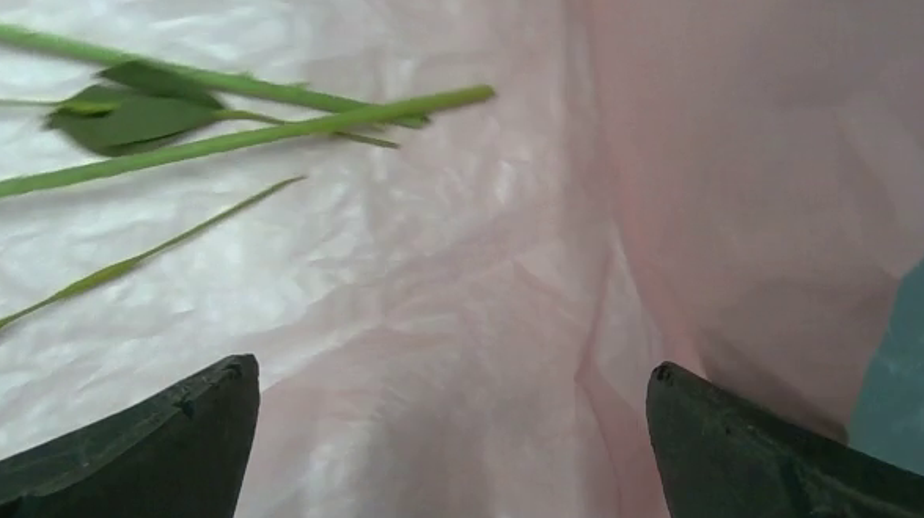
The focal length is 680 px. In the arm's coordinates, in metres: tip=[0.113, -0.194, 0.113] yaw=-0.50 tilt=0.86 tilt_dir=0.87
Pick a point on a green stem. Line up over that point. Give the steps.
Green stem: pixel (77, 51)
Spot straight below the gripper: (391, 330)
Offset right in the picture ≈ -0.100 m
Offset up in the picture ≈ 0.091 m
Picture right, in the arm's axes = (cos(yaw), sin(yaw)) = (cos(-0.50), sin(-0.50)) = (0.878, -0.479)
Picture up, in the arm's axes = (-sin(yaw), cos(yaw)) = (0.479, 0.878)
Move = offset right · picture right + offset up · picture up = -0.100 · (0.878, -0.479) + 0.091 · (0.479, 0.878) = (-0.044, 0.128) m
Goal = tip + move = (0.113, -0.194) + (-0.044, 0.128) = (0.069, -0.066) m
Distance to move = √((-0.044)² + 0.128²) = 0.135 m
Lined up to begin with (within 0.02 m)? 0.135 ≥ 0.02, so no
